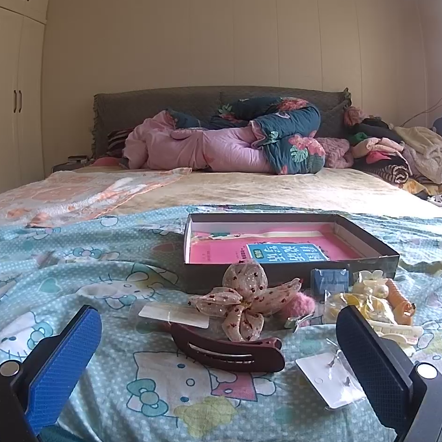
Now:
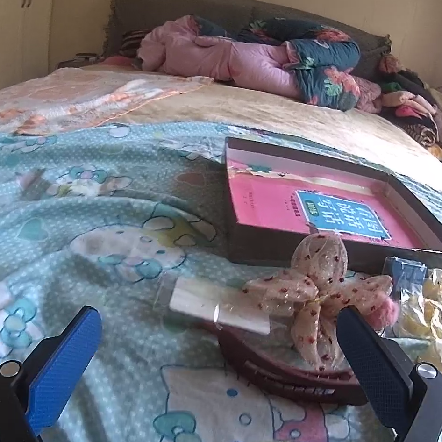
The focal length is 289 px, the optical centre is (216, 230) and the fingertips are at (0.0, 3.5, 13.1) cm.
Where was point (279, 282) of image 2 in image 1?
[210, 293]
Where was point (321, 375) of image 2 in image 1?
[239, 345]
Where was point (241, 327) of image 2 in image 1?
[187, 324]
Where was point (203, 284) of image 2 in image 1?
[163, 304]
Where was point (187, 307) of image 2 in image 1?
[149, 315]
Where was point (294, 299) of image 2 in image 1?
[222, 302]
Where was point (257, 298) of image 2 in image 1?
[195, 305]
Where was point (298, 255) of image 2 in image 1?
[227, 277]
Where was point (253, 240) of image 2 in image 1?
[197, 275]
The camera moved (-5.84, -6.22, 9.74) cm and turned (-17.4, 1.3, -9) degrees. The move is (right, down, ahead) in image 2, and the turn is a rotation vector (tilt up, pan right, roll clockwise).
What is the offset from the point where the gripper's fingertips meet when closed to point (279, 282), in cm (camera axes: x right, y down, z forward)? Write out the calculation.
In image 1: (210, 293)
Lens distortion: small
With the camera's turn undone = (210, 293) rotated by (17.4, -1.3, 9) degrees = (201, 202)
Shift in y = 202 - 282 = -80 px
Pixels from centre = 202 - 230 = -28 px
Depth = (focal length × move down - pixels from centre × move ahead) / shift = (289 × (-6.22) - (-28) × 9.74) / (-80) = (-1797.58 - (-272.72)) / (-80) = -1524.86 / (-80) = 19.1 cm
Right of the camera ≈ 4.3 cm
Down from the camera ≈ 3.5 cm
From the fingertips = (right, down, depth) - fingertips = (4.3, 3.5, 19.1) - (0.0, 3.5, 13.1) = (4.3, 0.0, 6.0) cm
Between the fingers? no
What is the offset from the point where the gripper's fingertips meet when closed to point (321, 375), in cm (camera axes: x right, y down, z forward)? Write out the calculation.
In image 1: (239, 345)
Lens distortion: too large to triangulate
Depth ≈ 15.0 cm
Right of the camera ≈ 6.3 cm
Down from the camera ≈ 8.7 cm
From the fingertips = (right, down, depth) - fingertips = (6.3, 8.7, 15.0) - (0.0, 3.5, 13.1) = (6.3, 5.2, 1.9) cm
Between the fingers? no
